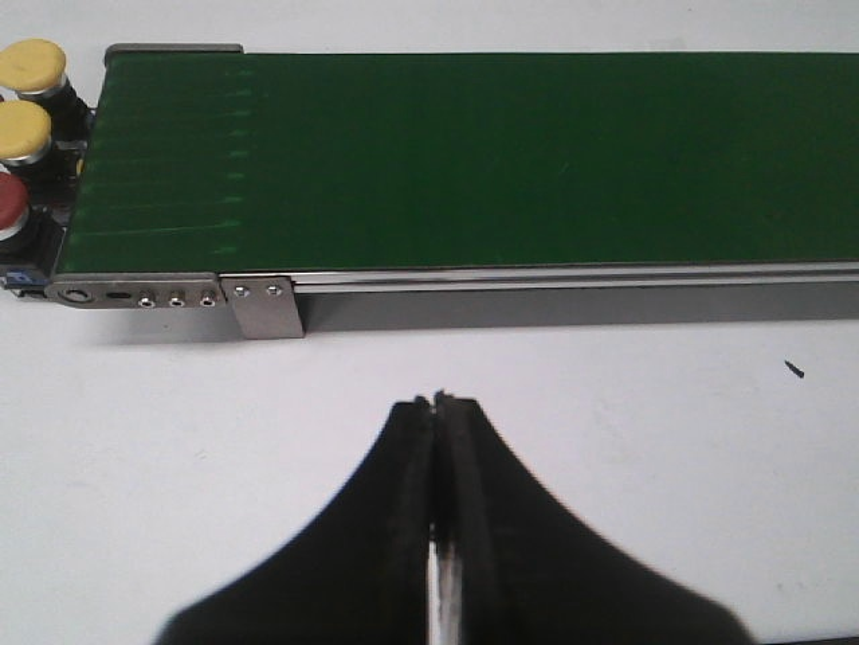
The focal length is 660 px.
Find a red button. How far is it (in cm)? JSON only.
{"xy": [14, 191], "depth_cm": 32.7}
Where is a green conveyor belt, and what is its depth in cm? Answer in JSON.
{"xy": [234, 161], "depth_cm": 35.0}
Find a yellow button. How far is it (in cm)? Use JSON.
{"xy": [31, 63], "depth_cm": 36.5}
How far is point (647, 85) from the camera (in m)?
0.388
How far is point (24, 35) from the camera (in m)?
0.481
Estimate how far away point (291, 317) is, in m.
0.353
